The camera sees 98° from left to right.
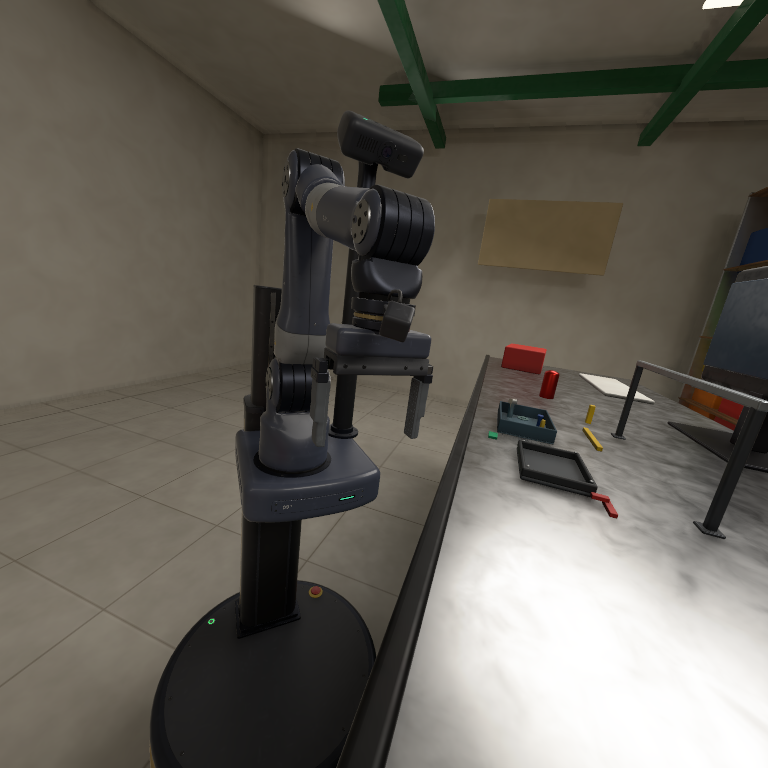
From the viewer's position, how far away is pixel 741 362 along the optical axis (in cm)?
100.5

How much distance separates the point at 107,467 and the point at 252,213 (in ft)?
13.704

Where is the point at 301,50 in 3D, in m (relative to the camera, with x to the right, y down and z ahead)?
(-0.762, -3.080, 3.096)

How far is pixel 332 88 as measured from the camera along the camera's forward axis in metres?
3.610

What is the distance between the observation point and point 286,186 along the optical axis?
56.2cm

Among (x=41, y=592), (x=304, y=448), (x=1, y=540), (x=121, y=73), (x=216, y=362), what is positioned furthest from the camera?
(x=216, y=362)

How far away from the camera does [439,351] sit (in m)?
4.684

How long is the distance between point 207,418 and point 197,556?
1817 millimetres

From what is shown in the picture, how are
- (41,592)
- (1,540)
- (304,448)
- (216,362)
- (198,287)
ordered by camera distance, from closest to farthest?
(304,448), (41,592), (1,540), (198,287), (216,362)

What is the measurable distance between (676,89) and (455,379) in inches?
131.00

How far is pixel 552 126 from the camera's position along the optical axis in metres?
3.787

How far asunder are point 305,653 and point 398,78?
14.699ft

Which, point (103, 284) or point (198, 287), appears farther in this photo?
point (198, 287)

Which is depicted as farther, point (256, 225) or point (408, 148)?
point (256, 225)

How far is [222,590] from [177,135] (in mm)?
4609

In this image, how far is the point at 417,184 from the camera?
436.1 centimetres

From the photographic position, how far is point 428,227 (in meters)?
0.326

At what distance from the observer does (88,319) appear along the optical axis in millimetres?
3266

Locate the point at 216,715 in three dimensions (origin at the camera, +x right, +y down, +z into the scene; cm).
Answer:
(-40.5, 80.2, 81.1)

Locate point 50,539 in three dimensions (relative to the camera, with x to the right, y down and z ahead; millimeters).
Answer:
(-1565, 730, 1573)

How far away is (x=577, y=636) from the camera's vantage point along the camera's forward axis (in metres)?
0.338

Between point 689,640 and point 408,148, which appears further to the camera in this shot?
point 408,148

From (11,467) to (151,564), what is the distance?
1400mm
